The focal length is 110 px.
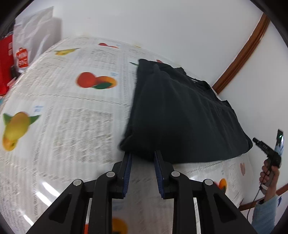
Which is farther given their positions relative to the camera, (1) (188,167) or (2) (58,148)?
(1) (188,167)

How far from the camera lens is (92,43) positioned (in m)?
0.293

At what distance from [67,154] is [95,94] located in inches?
4.22

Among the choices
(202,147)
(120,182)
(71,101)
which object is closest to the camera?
(120,182)

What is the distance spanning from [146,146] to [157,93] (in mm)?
97

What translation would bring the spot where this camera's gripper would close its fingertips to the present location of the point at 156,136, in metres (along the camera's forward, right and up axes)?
(0.005, 0.017, 0.019)

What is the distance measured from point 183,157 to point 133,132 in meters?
0.085

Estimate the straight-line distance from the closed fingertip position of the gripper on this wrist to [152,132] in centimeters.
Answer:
2.7

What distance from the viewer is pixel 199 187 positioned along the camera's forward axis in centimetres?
6.4

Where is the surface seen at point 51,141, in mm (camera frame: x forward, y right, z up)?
(98, -110, -22)

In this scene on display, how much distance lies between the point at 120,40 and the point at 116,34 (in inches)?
1.43

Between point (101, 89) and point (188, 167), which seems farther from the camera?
point (101, 89)

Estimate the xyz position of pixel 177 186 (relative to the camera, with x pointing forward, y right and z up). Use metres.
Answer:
(0.065, 0.024, -0.044)

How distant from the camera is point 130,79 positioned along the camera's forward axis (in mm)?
236

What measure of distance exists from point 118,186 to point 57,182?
76 mm

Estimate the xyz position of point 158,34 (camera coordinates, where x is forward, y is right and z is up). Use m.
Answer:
(0.385, 0.072, 0.408)

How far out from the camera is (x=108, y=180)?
0.221ft

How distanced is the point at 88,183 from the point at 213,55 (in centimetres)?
77.5

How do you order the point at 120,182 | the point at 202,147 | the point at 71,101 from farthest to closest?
the point at 202,147
the point at 71,101
the point at 120,182

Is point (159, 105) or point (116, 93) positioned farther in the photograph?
point (116, 93)

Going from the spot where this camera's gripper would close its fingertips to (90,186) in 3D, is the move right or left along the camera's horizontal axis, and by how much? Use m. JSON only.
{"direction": "left", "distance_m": 0.039}

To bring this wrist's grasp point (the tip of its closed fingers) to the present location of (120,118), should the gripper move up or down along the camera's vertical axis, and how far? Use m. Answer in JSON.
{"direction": "up", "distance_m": 0.042}

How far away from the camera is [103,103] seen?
0.163m

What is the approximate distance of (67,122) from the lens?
0.398 ft

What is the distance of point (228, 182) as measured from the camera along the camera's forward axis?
181 mm

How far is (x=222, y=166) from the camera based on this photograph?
0.201m

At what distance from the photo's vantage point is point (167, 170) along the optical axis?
0.272 ft
